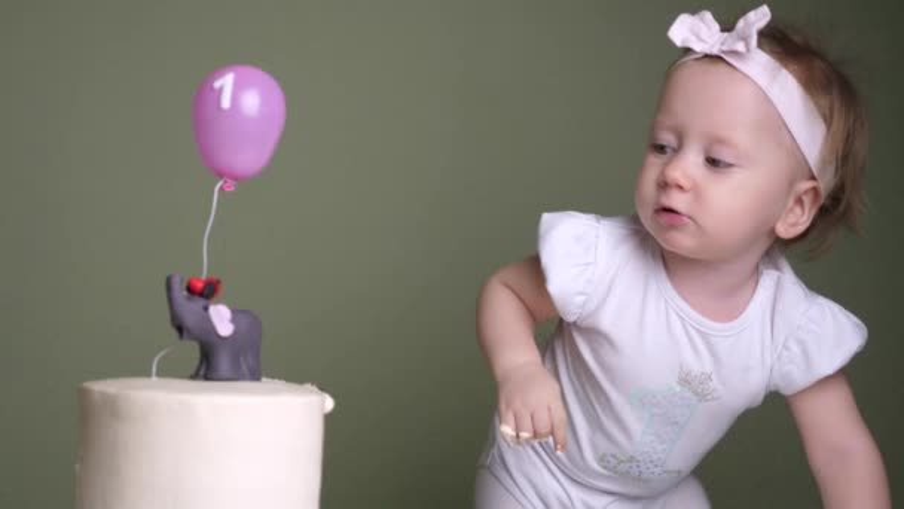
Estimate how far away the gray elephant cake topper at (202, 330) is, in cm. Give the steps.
Edge pixels: (168, 275), (259, 380)
Physical size ≈ 8.2 cm
Apparent size = √((259 − 168)² + (380 − 275)²) = 139 px
Focal length ≈ 2070 px
Distance = focal length × physical size ÷ apparent size = 2070 × 8.2 ÷ 139 = 122.1 cm
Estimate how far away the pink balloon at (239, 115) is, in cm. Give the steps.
Edge pixels: (239, 64), (239, 181)
Physical size ≈ 6.9 cm
Apparent size = 181 − 64 = 117 px
Distance = focal length × physical size ÷ apparent size = 2070 × 6.9 ÷ 117 = 122.1 cm
